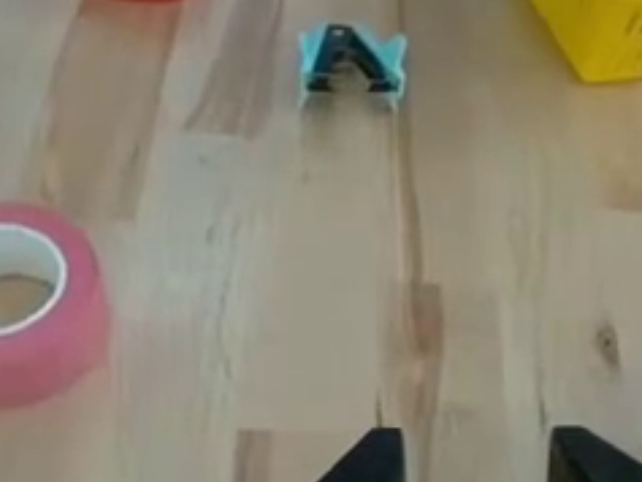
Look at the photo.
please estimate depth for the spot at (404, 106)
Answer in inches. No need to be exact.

15 inches

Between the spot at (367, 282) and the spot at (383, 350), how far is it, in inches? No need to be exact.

1 inch

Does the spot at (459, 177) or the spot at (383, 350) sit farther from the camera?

the spot at (459, 177)

